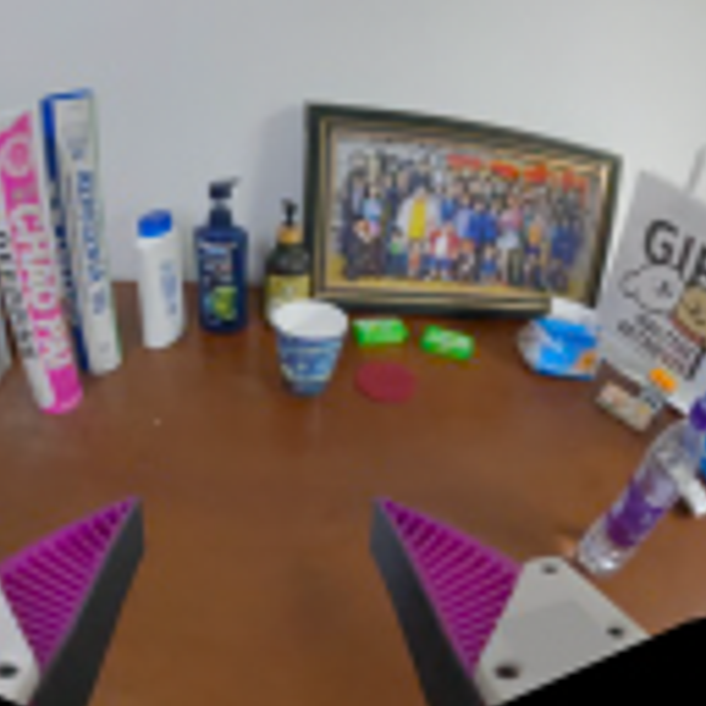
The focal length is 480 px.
quick q: the blue-edged box at (74, 217) under 90 cm from the cam? Reply YES or NO.
Answer:
YES.
Which of the brown wooden bench at (250, 482) or the dark bottle at (223, 261) is the shorter distance from the camera? Use a full sentence.
Answer:
Between the dark bottle at (223, 261) and the brown wooden bench at (250, 482), the nearer to the camera turns out to be the brown wooden bench.
Based on this photo, what's the distance between the smaller white container at (162, 295) and the surface at (477, 289)? Reply in plain English.
Answer:
Straight-line distance, the smaller white container at (162, 295) to the surface at (477, 289): 54 cm.
The dark bottle at (223, 261) and the blue-edged box at (74, 217): distance? Use a full sentence.
Answer:
The direct distance between the dark bottle at (223, 261) and the blue-edged box at (74, 217) works out to 23 cm.
What distance separates the smaller white container at (162, 295) from the camera? Use a full sentence.
Answer:
The range from the camera to the smaller white container at (162, 295) is 64 cm.
what's the real distance the surface at (670, 333) to the surface at (631, 118)
Use a full sentence.
Answer:
As the crow flies, the surface at (670, 333) to the surface at (631, 118) is 45 cm.
Are the camera and the surface at (631, 118) separated by more than 140 cm? Reply YES or NO.
Answer:
NO.
Depth to the tall pink-and-white box at (24, 250), please. Use a full sentence.
Answer:
In this image, the depth of the tall pink-and-white box at (24, 250) is roughly 41 cm.
